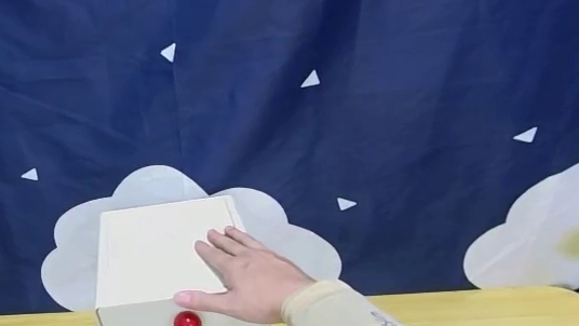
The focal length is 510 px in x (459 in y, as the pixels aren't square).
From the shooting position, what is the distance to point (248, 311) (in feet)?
1.542

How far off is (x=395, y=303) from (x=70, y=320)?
1.679 ft

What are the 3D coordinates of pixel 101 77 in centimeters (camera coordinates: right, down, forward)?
(-22.6, -12.0, 60.9)

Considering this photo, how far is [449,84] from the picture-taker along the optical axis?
2.237 feet

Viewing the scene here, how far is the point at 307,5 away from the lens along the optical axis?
607 millimetres

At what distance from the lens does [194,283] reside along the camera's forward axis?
516mm

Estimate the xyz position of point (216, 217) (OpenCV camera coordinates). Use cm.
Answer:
(-8.7, 7.4, 63.2)

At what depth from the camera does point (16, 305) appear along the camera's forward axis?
0.740m

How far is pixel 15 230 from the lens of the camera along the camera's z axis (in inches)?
26.63

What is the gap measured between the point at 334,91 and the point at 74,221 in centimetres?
40.6

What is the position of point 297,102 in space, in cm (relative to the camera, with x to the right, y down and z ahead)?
(0.6, -8.0, 66.9)

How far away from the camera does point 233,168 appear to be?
2.279 ft

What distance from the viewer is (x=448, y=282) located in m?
0.824

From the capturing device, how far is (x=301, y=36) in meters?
0.626
